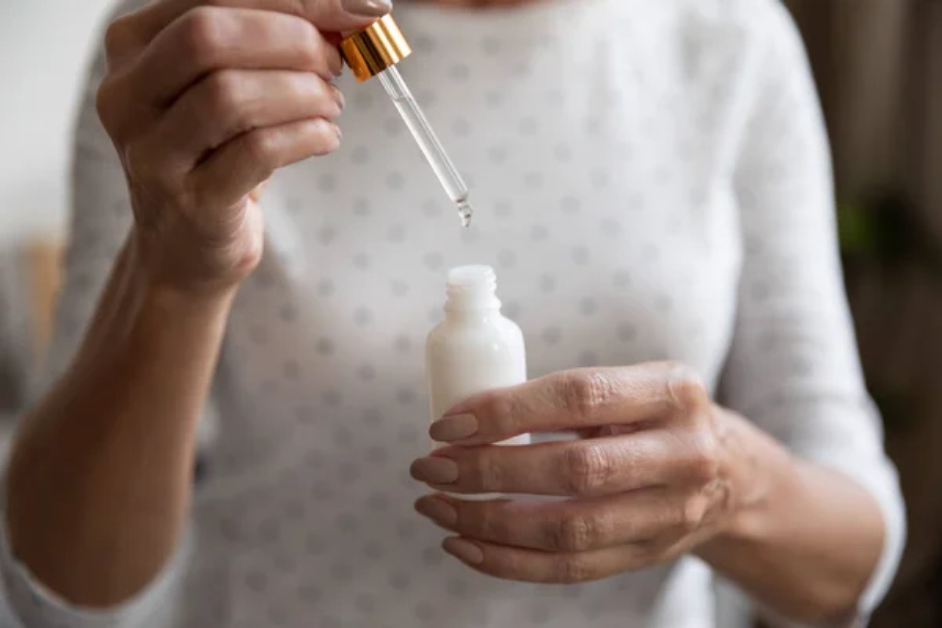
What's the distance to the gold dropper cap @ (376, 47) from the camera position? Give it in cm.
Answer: approx. 50 cm
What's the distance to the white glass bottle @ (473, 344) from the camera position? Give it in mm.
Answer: approx. 521 mm
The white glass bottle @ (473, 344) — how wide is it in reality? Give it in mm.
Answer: approx. 33 mm
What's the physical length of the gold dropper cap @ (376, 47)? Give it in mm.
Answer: approx. 20 mm
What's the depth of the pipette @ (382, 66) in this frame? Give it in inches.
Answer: approx. 20 in
